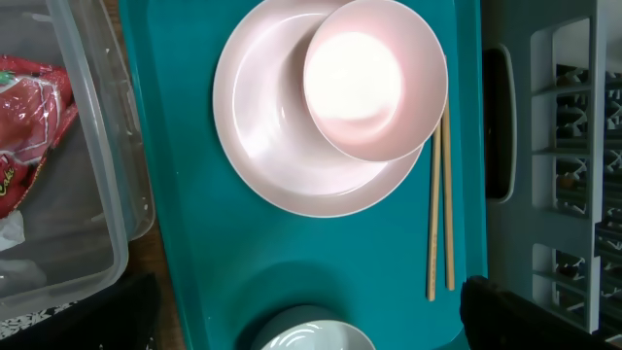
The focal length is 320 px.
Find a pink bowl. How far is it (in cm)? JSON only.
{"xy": [374, 61], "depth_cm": 27.8}
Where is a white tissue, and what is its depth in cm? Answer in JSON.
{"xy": [16, 220], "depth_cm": 21.7}
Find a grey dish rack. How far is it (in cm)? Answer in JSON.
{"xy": [551, 101], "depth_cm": 26.3}
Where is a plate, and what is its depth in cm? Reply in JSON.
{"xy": [321, 184], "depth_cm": 27.8}
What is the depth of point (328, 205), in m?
0.274
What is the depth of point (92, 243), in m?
0.240
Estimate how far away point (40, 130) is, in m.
0.204
